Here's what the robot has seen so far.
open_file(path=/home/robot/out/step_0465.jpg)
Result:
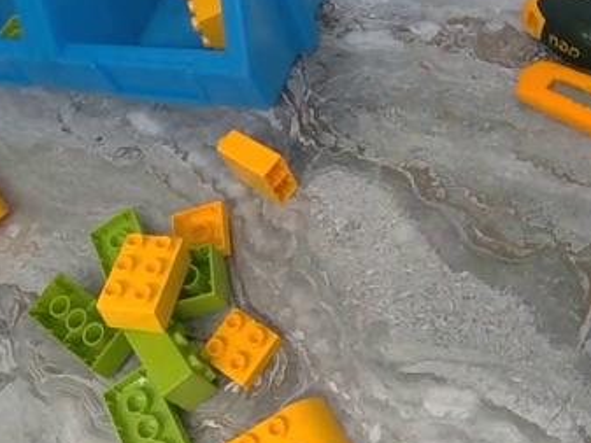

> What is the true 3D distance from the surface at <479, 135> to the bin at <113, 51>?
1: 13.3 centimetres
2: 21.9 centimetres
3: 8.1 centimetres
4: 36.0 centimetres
2
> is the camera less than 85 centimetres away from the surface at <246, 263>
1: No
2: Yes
2
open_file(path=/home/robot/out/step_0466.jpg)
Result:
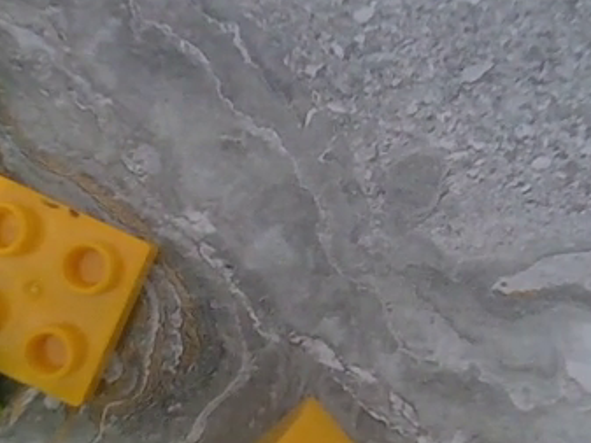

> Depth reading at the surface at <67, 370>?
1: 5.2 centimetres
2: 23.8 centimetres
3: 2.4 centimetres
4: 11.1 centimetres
4
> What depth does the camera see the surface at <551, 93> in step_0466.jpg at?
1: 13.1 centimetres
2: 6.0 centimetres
1
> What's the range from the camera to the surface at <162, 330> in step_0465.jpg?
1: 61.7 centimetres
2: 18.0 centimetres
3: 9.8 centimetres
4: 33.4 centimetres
4
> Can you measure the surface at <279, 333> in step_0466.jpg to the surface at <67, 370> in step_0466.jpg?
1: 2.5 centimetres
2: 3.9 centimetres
2
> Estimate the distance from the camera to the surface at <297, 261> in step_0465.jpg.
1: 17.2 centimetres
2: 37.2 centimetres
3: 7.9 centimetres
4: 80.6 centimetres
2
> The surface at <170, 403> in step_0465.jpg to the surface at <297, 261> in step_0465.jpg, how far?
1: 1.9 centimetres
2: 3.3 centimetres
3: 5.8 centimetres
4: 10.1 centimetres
4
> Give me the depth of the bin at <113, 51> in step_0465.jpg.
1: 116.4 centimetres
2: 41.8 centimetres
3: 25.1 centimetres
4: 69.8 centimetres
2
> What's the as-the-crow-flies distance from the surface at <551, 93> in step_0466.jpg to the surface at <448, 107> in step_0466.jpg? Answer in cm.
1.9 centimetres.
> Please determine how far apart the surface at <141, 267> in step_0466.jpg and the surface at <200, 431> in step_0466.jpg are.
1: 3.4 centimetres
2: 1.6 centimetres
1
